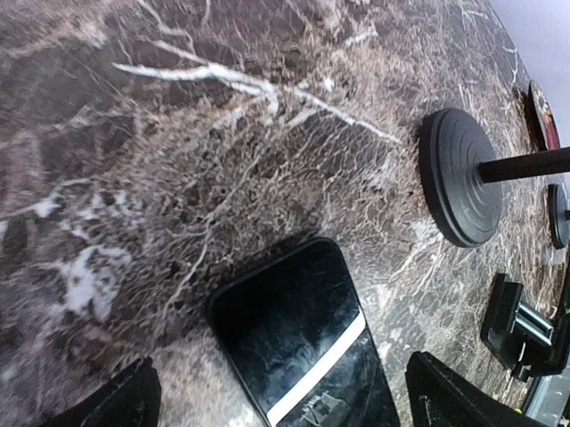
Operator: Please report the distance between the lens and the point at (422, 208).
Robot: approximately 18.9cm
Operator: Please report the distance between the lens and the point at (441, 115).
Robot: approximately 19.5cm
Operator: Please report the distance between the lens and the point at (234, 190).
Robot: approximately 13.3cm
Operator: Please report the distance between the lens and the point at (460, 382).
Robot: approximately 6.6cm
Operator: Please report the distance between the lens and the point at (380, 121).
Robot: approximately 17.9cm
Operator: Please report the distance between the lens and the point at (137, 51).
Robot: approximately 11.8cm
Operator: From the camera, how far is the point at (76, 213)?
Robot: approximately 10.2cm
